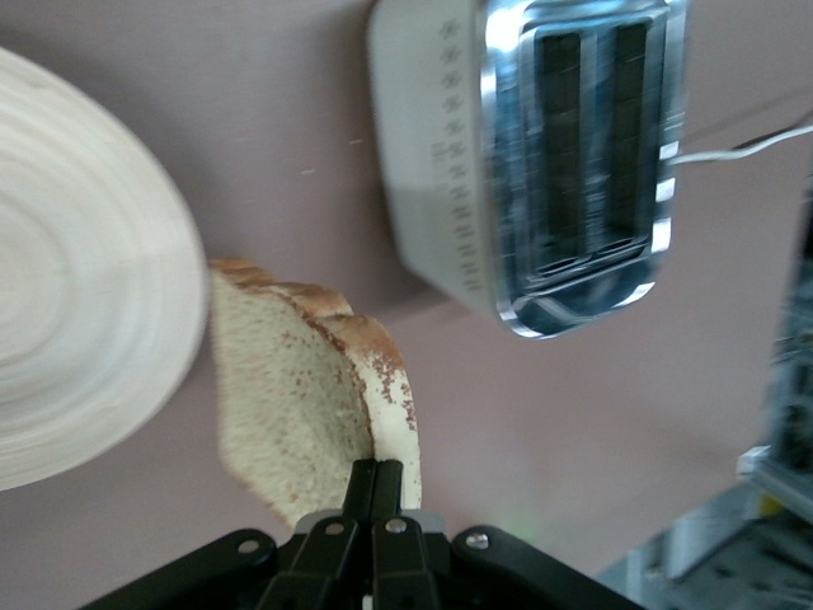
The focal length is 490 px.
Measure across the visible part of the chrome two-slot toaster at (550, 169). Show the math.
Physical size: about 21.8 cm
Endpoints: (382, 169), (672, 169)
Size in pixels = 672 - 382 = 290 px
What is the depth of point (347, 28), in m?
0.386
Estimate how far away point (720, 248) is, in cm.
69.0
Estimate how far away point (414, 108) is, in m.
0.334
